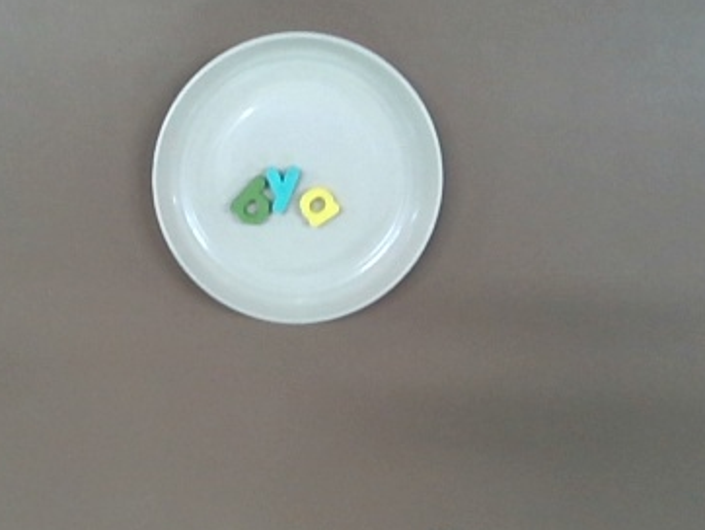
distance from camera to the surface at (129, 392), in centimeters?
Its depth is about 56.0 centimeters.
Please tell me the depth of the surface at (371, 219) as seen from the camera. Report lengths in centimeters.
54.6 centimeters or so.
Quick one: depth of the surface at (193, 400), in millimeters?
Approximately 565 millimeters.
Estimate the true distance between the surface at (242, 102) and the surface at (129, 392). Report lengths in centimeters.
My estimate is 23.4 centimeters.
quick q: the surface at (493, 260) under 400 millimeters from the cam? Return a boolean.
False
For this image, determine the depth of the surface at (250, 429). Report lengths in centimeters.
It's roughly 57.4 centimeters from the lens.
